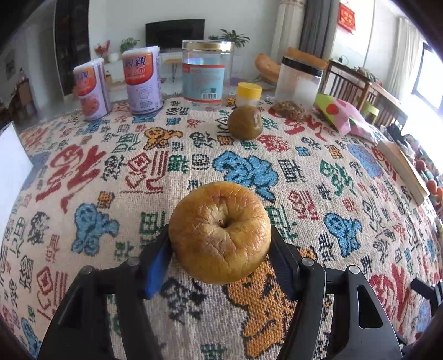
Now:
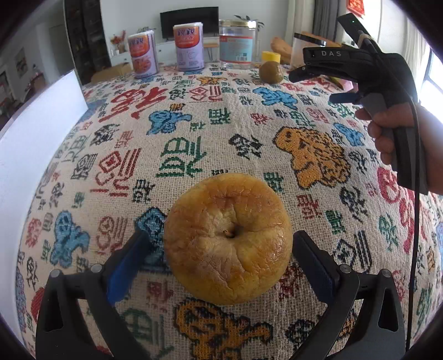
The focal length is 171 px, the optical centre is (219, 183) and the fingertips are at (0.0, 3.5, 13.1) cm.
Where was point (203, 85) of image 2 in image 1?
[147, 149]
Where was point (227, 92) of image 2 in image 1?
[174, 169]
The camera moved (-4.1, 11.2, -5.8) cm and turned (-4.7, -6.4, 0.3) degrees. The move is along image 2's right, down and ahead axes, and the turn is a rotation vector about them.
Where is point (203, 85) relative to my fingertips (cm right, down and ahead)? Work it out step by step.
Match in image 1: (147, 149)
Lens distortion: too large to triangulate
Depth by eye ≈ 26.7 cm
Right of the camera ≈ -2.8 cm
Down from the camera ≈ -17.3 cm
Offset = (right, down, depth) - fingertips = (-2.8, -17.3, 26.7) - (0.0, 3.5, 13.1) = (-2.8, -20.8, 13.6) cm
Is that point where the fingertips would close? no
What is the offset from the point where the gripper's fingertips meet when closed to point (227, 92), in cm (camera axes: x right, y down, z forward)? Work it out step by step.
Match in image 1: (174, 169)
Lens distortion: too large to triangulate
Depth by eye ≈ 24.4 cm
Right of the camera ≈ 1.3 cm
Down from the camera ≈ -14.4 cm
Offset = (right, down, depth) - fingertips = (1.3, -14.4, 24.4) - (0.0, 3.5, 13.1) = (1.3, -17.9, 11.3) cm
Is that point where the fingertips would close? no
